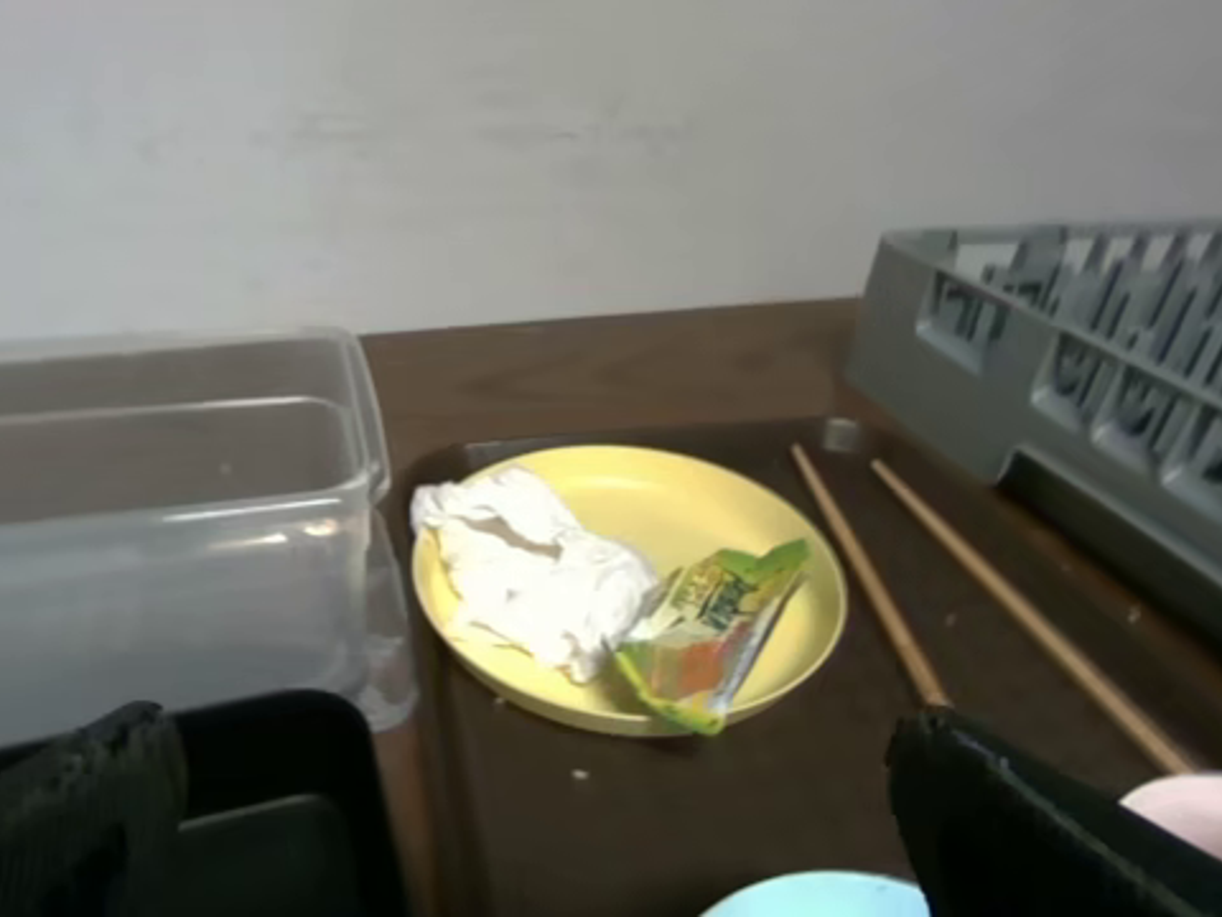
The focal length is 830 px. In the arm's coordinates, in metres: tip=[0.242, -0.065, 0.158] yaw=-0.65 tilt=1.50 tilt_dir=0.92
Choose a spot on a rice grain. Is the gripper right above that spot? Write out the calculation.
Rice grain: at (581, 775)
Spot straight below the gripper: below the image
Offset right in the image ≈ 0.025 m
Offset up in the image ≈ 0.127 m
Image right, in the arm's axes = (cos(yaw), sin(yaw)) = (cos(-0.65), sin(-0.65)) = (0.796, -0.605)
Image up, in the arm's axes = (-sin(yaw), cos(yaw)) = (0.605, 0.796)
Move = offset right × image right + offset up × image up = 0.025 × (0.796, -0.605) + 0.127 × (0.605, 0.796) = (0.097, 0.086) m
New position = tip + move = (0.242, -0.065) + (0.097, 0.086) = (0.339, 0.021) m
Length of the move = √(0.097² + 0.086²) = 0.130 m
Lined up (within 0.02 m)? 0.130 ≥ 0.02, so no
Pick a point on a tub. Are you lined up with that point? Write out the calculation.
Tub: at (19, 533)
Spot straight below the gripper: below the image
Offset right in the image ≈ -0.218 m
Offset up in the image ≈ 0.225 m
Image right, in the arm's axes = (cos(yaw), sin(yaw)) = (cos(-0.65), sin(-0.65)) = (0.796, -0.605)
Image up, in the arm's axes = (-sin(yaw), cos(yaw)) = (0.605, 0.796)
Move = offset right × image right + offset up × image up = -0.218 × (0.796, -0.605) + 0.225 × (0.605, 0.796) = (-0.037, 0.311) m
New position = tip + move = (0.242, -0.065) + (-0.037, 0.311) = (0.205, 0.246) m
Length of the move = √((-0.037)² + 0.311²) = 0.313 m
Lined up (within 0.02 m)? 0.313 ≥ 0.02, so no
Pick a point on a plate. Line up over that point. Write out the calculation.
Plate: at (737, 520)
Spot straight below the gripper: below the image
Offset right in the image ≈ 0.106 m
Offset up in the image ≈ 0.269 m
Image right, in the arm's axes = (cos(yaw), sin(yaw)) = (cos(-0.65), sin(-0.65)) = (0.796, -0.605)
Image up, in the arm's axes = (-sin(yaw), cos(yaw)) = (0.605, 0.796)
Move = offset right × image right + offset up × image up = 0.106 × (0.796, -0.605) + 0.269 × (0.605, 0.796) = (0.247, 0.150) m
New position = tip + move = (0.242, -0.065) + (0.247, 0.150) = (0.489, 0.085) m
Length of the move = √(0.247² + 0.150²) = 0.289 m
Lined up to begin with (within 0.02 m)? 0.289 ≥ 0.02, so no
